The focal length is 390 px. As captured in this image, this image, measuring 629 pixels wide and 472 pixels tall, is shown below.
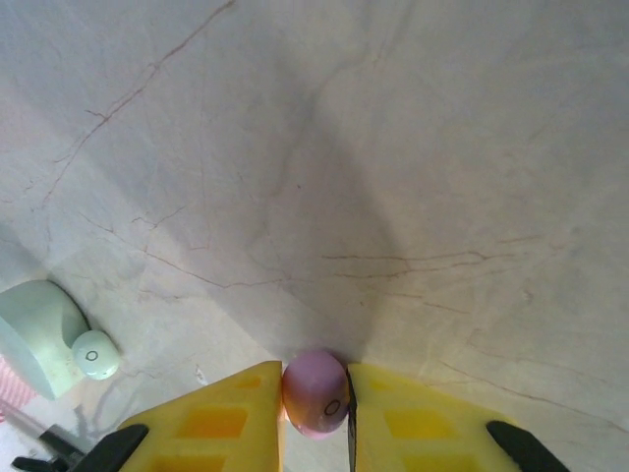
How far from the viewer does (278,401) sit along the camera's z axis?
0.076 metres

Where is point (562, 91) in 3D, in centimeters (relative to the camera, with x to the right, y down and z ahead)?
(3.0, -1.7, 4.6)

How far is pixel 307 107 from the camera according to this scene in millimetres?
65

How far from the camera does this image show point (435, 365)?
3.06 inches

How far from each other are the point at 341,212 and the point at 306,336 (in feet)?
0.126

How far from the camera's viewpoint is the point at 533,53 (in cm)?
4.6

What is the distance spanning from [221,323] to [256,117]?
0.214ft

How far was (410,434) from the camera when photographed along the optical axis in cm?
7.1

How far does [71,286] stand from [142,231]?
0.256 ft

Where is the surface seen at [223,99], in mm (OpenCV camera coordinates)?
(-16, -26, 73)

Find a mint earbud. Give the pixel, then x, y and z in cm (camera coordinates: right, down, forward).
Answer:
(94,354), at (-8.9, 4.9, 15.9)

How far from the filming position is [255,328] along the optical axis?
105 mm

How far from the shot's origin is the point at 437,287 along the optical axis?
0.225 ft

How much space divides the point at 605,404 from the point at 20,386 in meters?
0.456

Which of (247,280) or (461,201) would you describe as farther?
(247,280)

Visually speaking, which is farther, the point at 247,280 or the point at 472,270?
the point at 247,280

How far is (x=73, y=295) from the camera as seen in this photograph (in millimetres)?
167

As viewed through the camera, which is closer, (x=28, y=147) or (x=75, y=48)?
(x=75, y=48)
